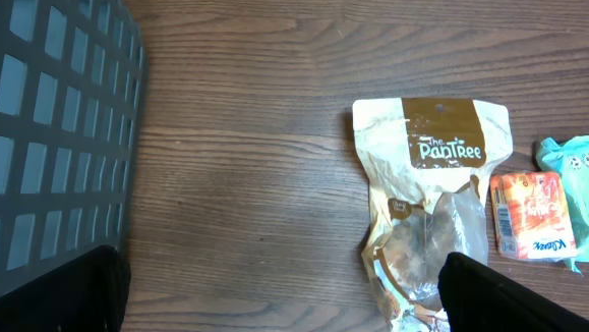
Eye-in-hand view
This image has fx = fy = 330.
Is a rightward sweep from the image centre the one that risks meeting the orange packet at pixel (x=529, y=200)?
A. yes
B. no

A

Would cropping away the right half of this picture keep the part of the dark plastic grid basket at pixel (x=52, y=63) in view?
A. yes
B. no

A

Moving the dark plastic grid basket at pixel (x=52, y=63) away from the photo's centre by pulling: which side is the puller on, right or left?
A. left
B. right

A

